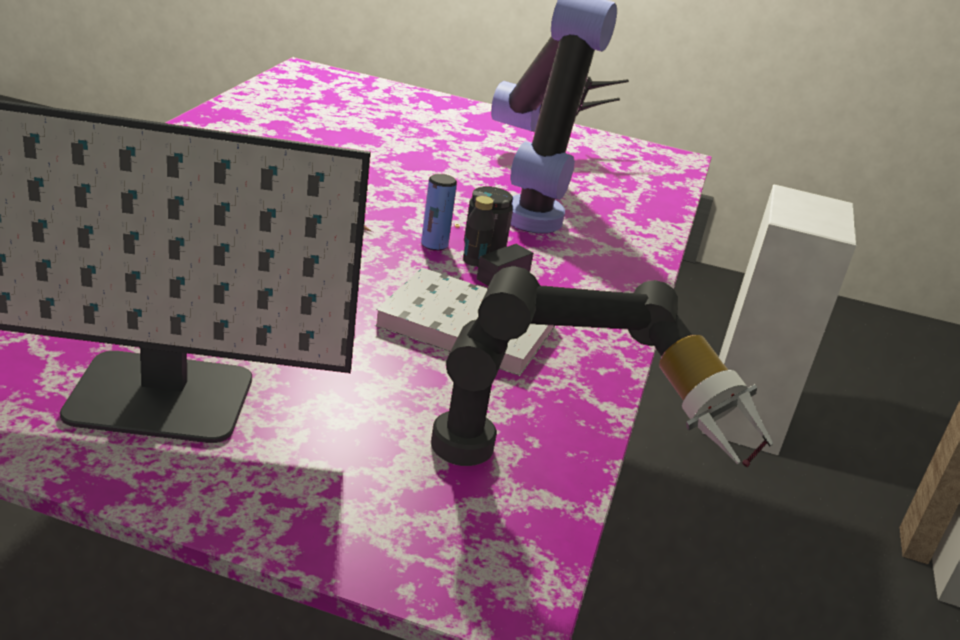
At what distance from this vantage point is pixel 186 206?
3.887 ft

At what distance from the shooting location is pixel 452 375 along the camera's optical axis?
4.060ft

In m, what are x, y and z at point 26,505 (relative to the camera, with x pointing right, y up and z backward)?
(-0.533, -0.218, -1.162)

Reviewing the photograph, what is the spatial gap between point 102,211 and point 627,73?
2962mm

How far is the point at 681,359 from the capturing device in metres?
1.281

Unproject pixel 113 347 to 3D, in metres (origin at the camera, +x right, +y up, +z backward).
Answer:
(-0.525, -0.039, -1.417)

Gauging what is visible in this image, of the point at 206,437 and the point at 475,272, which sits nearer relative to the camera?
the point at 206,437

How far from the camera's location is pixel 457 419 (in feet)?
4.211

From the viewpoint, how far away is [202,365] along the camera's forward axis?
1.393 metres

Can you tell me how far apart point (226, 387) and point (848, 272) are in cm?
322.1

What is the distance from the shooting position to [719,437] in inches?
48.92

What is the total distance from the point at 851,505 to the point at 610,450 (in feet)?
5.829

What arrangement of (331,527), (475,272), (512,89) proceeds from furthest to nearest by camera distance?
(512,89), (475,272), (331,527)

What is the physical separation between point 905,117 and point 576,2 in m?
2.308

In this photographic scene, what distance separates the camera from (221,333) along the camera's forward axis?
1.275 meters

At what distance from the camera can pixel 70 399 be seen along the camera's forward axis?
1.288m

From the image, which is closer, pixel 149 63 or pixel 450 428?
pixel 450 428
